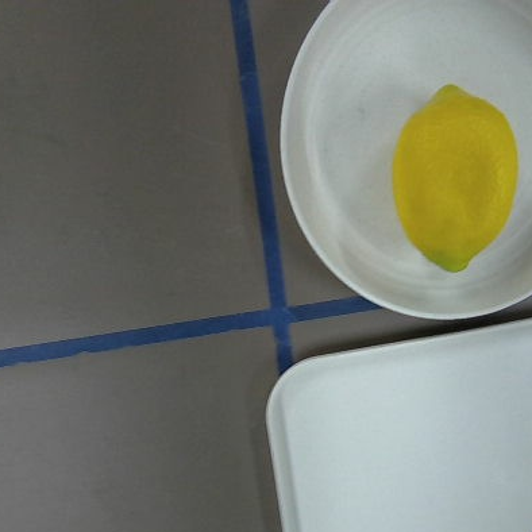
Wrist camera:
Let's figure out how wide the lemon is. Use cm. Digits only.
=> 6.9
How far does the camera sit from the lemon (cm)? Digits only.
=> 30.5
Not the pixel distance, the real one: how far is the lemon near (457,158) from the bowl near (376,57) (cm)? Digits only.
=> 8.4
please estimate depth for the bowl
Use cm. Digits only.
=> 34.4
